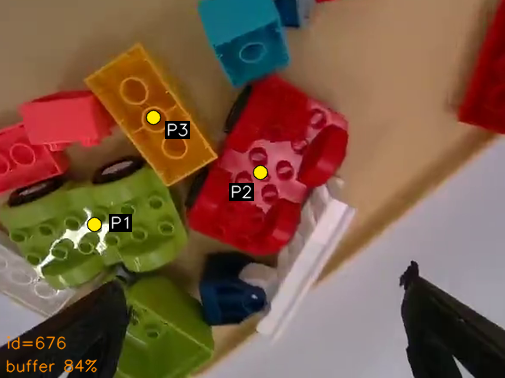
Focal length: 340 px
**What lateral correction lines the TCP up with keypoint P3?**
left 5.5 cm

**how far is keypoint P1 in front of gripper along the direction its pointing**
8.4 cm

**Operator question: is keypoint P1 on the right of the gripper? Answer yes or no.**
no

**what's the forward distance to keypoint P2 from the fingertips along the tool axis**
9.0 cm

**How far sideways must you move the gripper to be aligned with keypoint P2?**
left 0.2 cm

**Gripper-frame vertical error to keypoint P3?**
up 2.6 cm

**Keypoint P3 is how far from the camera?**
16.6 cm

